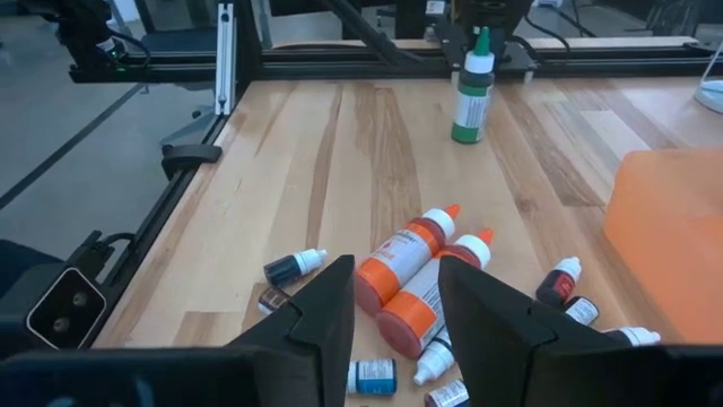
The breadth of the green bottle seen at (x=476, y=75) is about 3 centimeters.
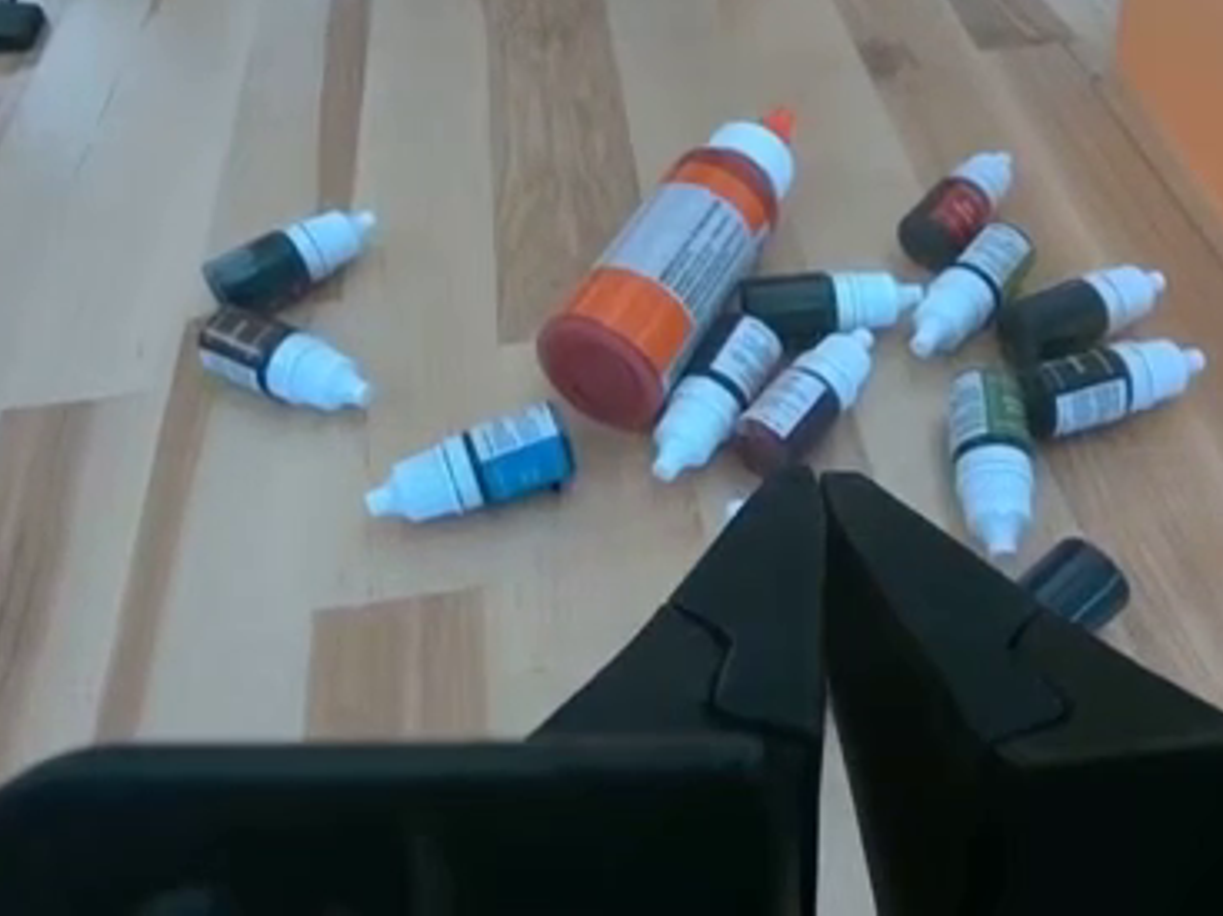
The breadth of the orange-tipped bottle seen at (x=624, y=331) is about 3 centimeters.
